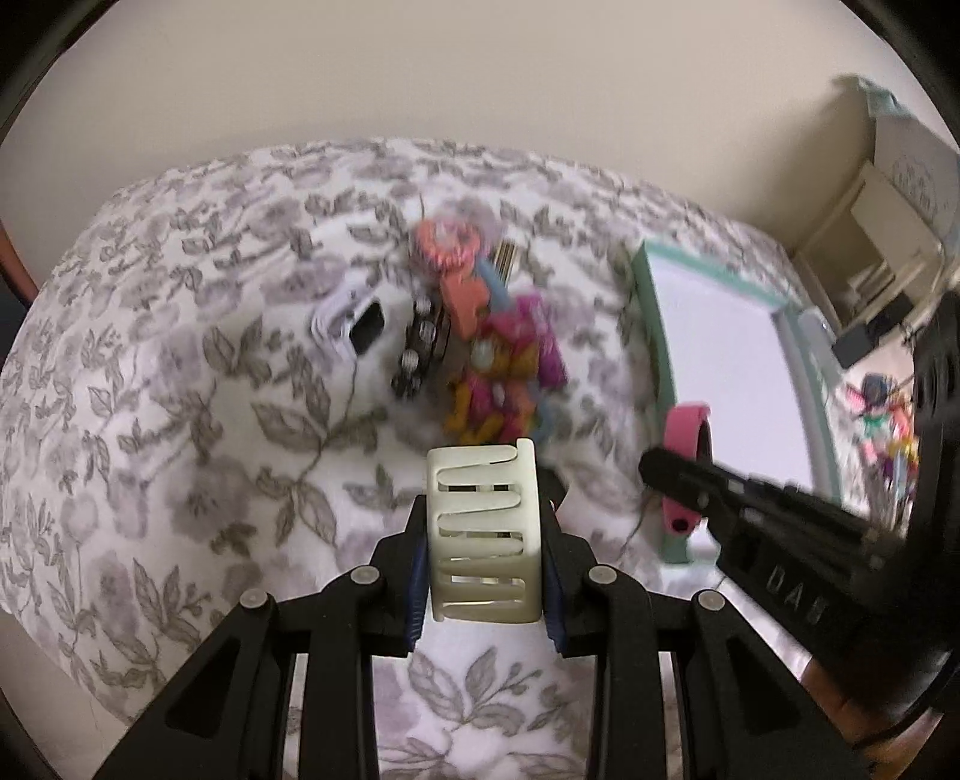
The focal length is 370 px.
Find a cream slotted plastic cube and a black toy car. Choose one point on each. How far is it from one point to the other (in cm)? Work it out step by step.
Cream slotted plastic cube: pixel (481, 491), depth ≈ 9.8 cm
Black toy car: pixel (428, 334), depth ≈ 23.0 cm
Gap in the image plane ≈ 7.8 cm
Depth gap = 23.0 − 9.8 = 13.2 cm
Total distance = √(gap in the image plane² + depth gap²) = √(7.8² + 13.2²) = 15.3 cm
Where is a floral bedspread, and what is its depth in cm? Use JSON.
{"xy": [191, 453], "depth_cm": 20.2}
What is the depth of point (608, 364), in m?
0.275
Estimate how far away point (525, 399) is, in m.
0.229
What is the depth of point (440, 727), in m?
0.157
